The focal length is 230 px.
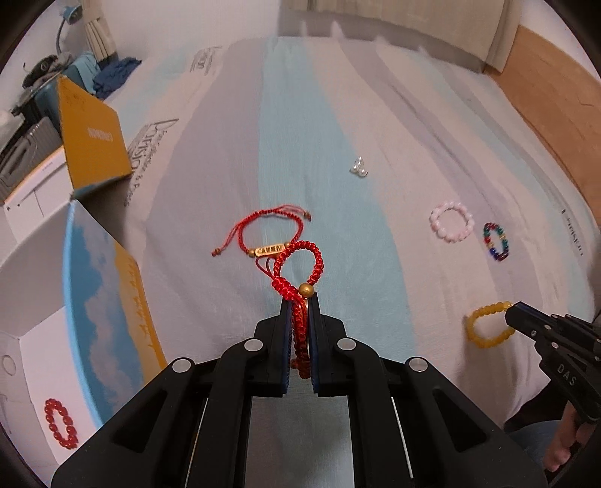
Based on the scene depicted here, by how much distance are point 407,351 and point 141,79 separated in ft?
3.648

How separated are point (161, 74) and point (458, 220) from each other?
99.2cm

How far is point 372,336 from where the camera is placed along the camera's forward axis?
0.196 metres

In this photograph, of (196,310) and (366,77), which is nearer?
(196,310)

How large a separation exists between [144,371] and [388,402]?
0.570 ft

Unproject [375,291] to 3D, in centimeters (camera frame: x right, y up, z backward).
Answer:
(7.5, -4.5, -21.6)

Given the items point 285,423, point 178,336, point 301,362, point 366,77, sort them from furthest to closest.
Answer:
point 366,77, point 178,336, point 285,423, point 301,362

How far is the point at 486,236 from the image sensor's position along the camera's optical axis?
256 millimetres

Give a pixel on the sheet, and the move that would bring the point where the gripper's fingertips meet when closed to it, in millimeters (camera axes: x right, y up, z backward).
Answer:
[488,327], offset (229, -63, -65)

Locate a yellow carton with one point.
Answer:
(92, 143)

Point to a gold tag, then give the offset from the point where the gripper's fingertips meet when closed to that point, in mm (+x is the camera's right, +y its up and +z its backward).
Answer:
[270, 250], offset (-28, 31, -97)

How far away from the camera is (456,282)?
0.223 metres

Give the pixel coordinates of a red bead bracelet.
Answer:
(59, 422)

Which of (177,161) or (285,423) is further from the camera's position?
(177,161)

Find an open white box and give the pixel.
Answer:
(34,338)

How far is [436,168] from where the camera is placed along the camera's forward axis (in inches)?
12.68

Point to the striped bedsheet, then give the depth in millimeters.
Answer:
[337,112], 399 millimeters

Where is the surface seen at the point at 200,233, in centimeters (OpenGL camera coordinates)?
(-10.9, 1.4, -24.0)

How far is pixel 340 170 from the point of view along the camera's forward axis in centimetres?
30.1

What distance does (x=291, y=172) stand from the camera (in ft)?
0.963

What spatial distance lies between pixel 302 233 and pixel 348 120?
28.0 centimetres

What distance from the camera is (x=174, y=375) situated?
0.057 meters

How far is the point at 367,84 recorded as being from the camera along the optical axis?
50.3cm
